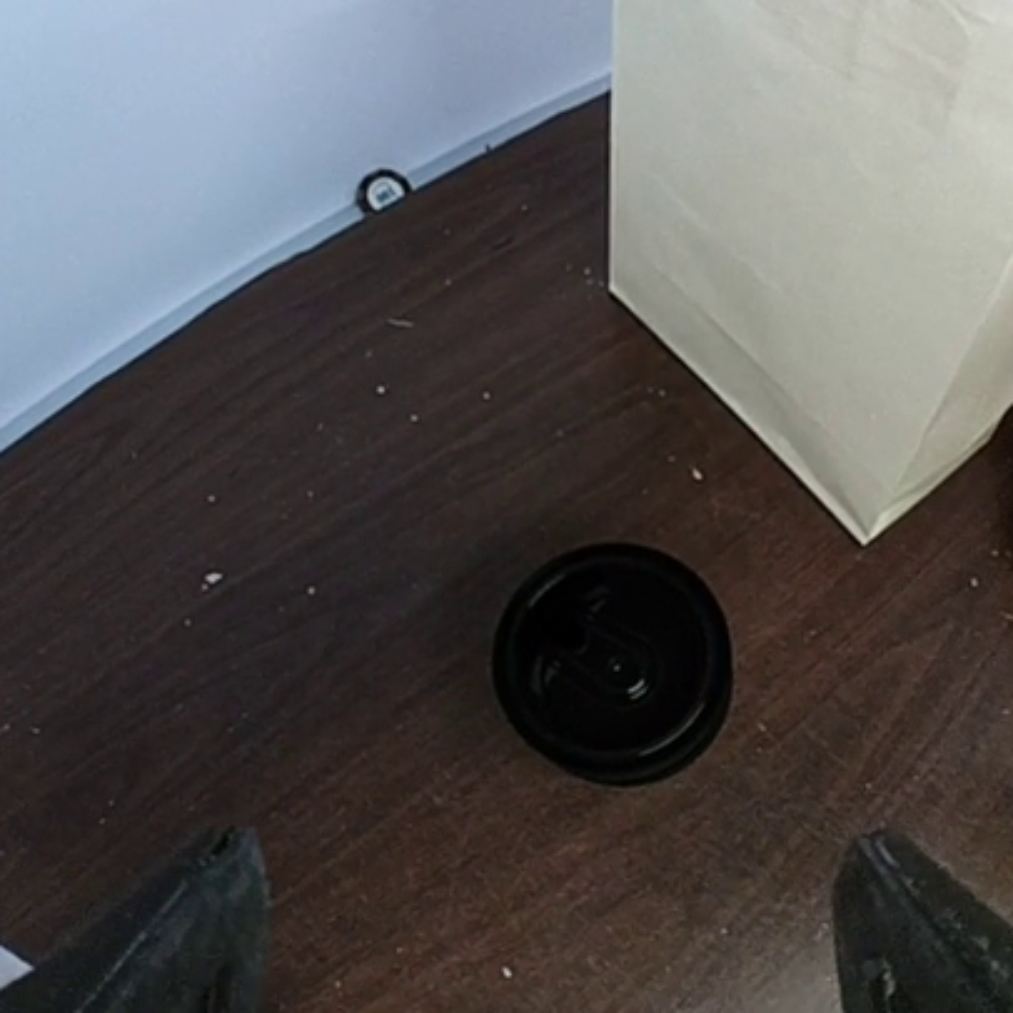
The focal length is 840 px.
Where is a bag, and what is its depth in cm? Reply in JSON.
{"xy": [896, 96], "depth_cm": 22.3}
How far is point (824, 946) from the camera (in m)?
0.291
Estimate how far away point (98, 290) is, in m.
0.478
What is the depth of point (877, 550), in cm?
38.9
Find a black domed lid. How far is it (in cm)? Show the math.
Pixel: (612, 652)
Opposite edges: (612, 545), (612, 782)
Size in pixels = 782 - 545 = 237 px
Physical size ~ 9.0 cm
Depth = focal length * physical size / size in pixels = 840 * 9.0 / 237 = 31.9 cm
